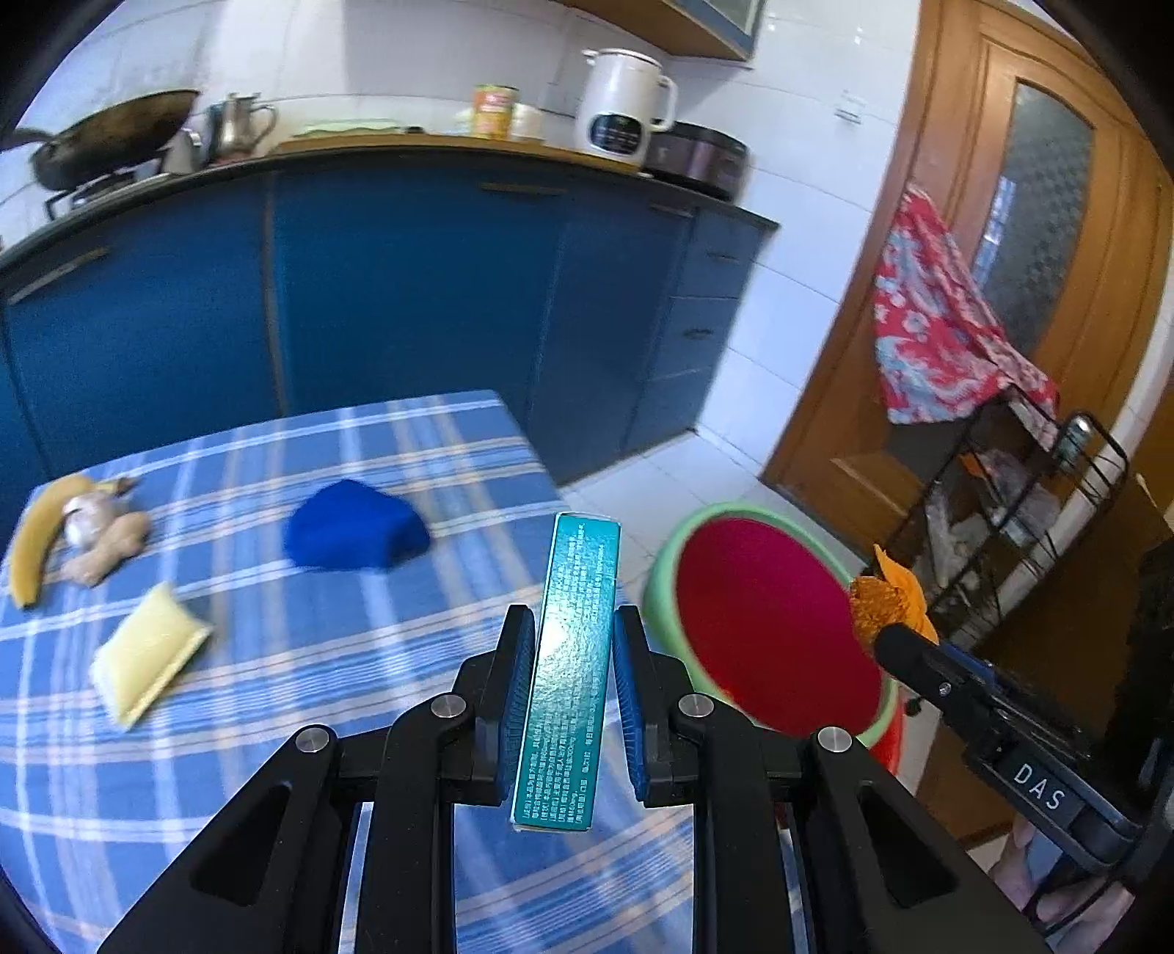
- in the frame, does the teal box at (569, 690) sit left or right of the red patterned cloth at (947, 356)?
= left
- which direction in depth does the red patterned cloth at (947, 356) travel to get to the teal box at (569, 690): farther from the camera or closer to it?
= closer
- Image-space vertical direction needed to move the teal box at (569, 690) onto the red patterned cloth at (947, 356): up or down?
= up
